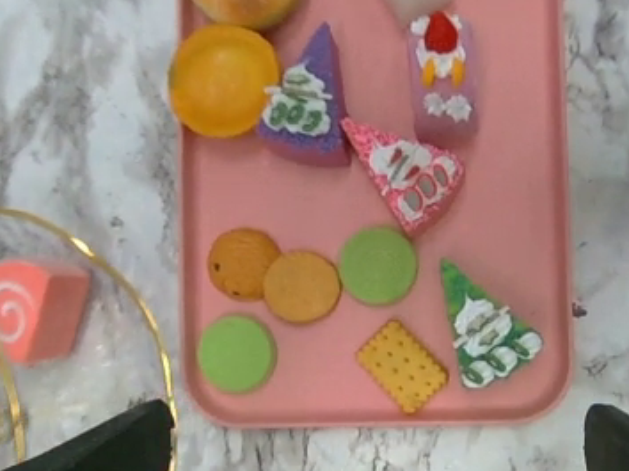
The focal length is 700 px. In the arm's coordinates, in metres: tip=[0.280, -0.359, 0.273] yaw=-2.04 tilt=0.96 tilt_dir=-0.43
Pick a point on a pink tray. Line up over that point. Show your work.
Pink tray: at (505, 233)
Going straight down, the gripper lands at: (422, 400)
Error right in the image ≈ 0.048 m
Error up in the image ≈ 0.094 m
Image right, in the arm's axes = (cos(yaw), sin(yaw)) = (cos(-2.04), sin(-2.04)) = (-0.452, -0.892)
Image up, in the arm's axes = (-sin(yaw), cos(yaw)) = (0.892, -0.452)
Move = error right × image right + error up × image up = 0.048 × (-0.452, -0.892) + 0.094 × (0.892, -0.452) = (0.062, -0.085) m
New position = tip + move = (0.280, -0.359) + (0.062, -0.085) = (0.342, -0.444) m
Distance to move = √(0.062² + (-0.085)²) = 0.105 m
Lined up before the move (within 0.02 m)? 0.105 ≥ 0.02, so no
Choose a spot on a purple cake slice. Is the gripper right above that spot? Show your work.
Purple cake slice: at (304, 111)
Going straight down, the gripper lands at: (422, 400)
Error right in the image ≈ -0.060 m
Error up in the image ≈ 0.154 m
Image right, in the arm's axes = (cos(yaw), sin(yaw)) = (cos(-2.04), sin(-2.04)) = (-0.452, -0.892)
Image up, in the arm's axes = (-sin(yaw), cos(yaw)) = (0.892, -0.452)
Move = error right × image right + error up × image up = -0.060 × (-0.452, -0.892) + 0.154 × (0.892, -0.452) = (0.164, -0.016) m
New position = tip + move = (0.280, -0.359) + (0.164, -0.016) = (0.444, -0.375) m
Distance to move = √(0.164² + (-0.016)²) = 0.165 m
Lined up (within 0.02 m)? 0.165 ≥ 0.02, so no
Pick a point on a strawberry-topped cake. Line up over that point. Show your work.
Strawberry-topped cake: at (443, 52)
Going straight down, the gripper lands at: (422, 400)
Error right in the image ≈ 0.014 m
Error up in the image ≈ 0.174 m
Image right, in the arm's axes = (cos(yaw), sin(yaw)) = (cos(-2.04), sin(-2.04)) = (-0.452, -0.892)
Image up, in the arm's axes = (-sin(yaw), cos(yaw)) = (0.892, -0.452)
Move = error right × image right + error up × image up = 0.014 × (-0.452, -0.892) + 0.174 × (0.892, -0.452) = (0.149, -0.091) m
New position = tip + move = (0.280, -0.359) + (0.149, -0.091) = (0.429, -0.450) m
Distance to move = √(0.149² + (-0.091)²) = 0.175 m
Lined up before the move (within 0.02 m)? 0.175 ≥ 0.02, so no
